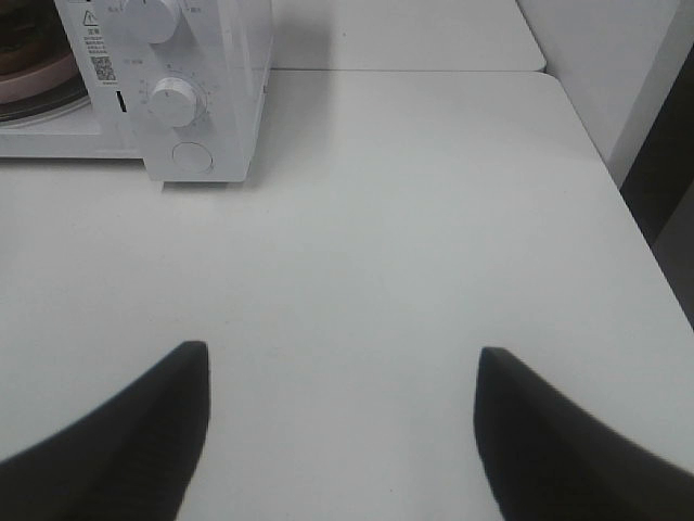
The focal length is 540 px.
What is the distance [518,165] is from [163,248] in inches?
14.21

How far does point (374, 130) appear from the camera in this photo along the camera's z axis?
60.5 centimetres

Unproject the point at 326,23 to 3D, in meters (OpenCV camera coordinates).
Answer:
(-0.029, -0.311, 0.781)

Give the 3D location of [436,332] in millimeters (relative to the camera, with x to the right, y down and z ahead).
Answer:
(70, 72, 423)

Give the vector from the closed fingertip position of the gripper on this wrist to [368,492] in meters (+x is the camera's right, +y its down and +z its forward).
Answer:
(0.013, 0.126, 0.221)

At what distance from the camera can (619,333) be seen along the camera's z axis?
16.68 inches

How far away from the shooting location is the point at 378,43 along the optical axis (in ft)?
2.427

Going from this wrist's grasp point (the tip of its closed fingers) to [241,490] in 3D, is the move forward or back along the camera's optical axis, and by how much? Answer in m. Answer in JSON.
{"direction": "forward", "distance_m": 0.223}

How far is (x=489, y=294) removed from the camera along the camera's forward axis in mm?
449

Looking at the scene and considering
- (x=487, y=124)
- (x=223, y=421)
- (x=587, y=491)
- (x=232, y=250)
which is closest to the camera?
(x=587, y=491)

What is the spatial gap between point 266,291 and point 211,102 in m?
0.165

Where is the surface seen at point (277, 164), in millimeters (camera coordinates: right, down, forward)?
(-73, -80, 564)

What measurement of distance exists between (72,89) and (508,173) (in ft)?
1.465

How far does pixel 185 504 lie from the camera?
1.109ft

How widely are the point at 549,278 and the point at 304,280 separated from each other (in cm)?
20.7

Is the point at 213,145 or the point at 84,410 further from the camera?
the point at 213,145

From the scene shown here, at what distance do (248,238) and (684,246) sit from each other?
1.108 metres

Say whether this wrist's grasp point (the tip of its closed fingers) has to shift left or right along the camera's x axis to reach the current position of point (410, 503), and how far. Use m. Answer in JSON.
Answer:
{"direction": "right", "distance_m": 0.039}

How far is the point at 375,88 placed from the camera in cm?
66.6

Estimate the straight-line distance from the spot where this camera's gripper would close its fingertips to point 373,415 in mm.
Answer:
271

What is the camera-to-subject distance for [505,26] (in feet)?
2.547

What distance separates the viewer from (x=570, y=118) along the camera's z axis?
62.1 centimetres

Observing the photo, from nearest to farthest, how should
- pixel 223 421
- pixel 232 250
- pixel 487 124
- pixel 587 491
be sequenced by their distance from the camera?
pixel 587 491
pixel 223 421
pixel 232 250
pixel 487 124

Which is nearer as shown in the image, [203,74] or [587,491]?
[587,491]

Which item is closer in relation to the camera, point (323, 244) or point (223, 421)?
point (223, 421)

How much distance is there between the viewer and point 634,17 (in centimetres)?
52.4

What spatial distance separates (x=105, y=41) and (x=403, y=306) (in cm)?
30.9
